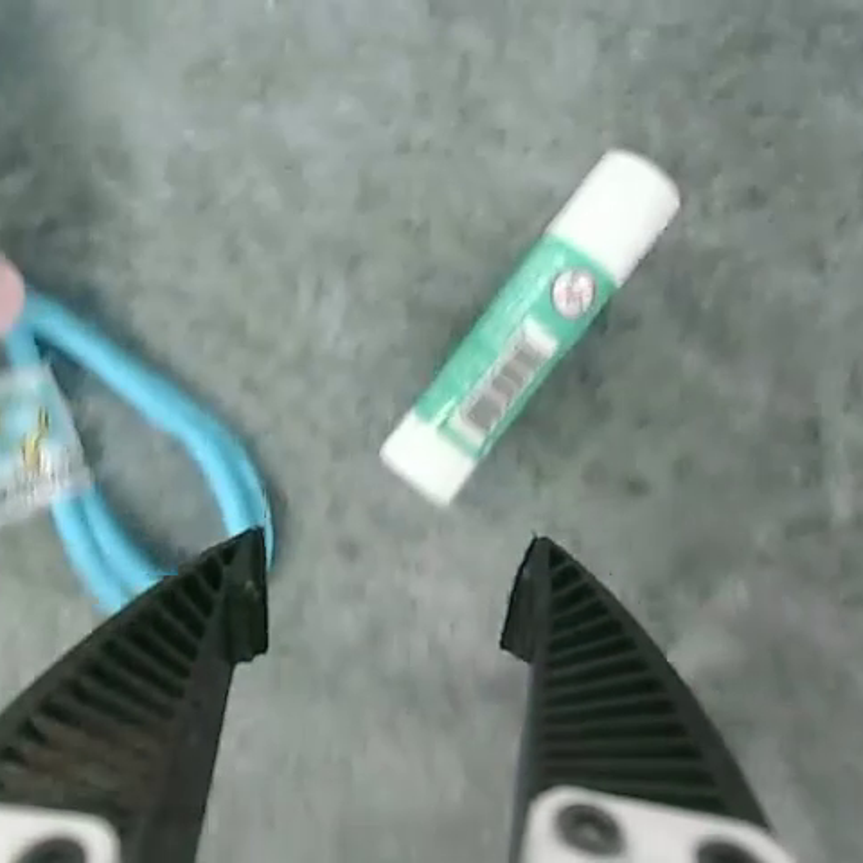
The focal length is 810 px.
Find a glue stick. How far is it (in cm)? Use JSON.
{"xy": [529, 326], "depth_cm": 18.2}
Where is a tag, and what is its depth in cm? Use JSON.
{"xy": [11, 450], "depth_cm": 19.3}
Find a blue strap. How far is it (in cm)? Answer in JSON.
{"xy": [135, 477], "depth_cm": 19.4}
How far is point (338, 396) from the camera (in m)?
0.19
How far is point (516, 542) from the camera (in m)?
0.20
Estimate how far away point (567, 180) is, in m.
0.19
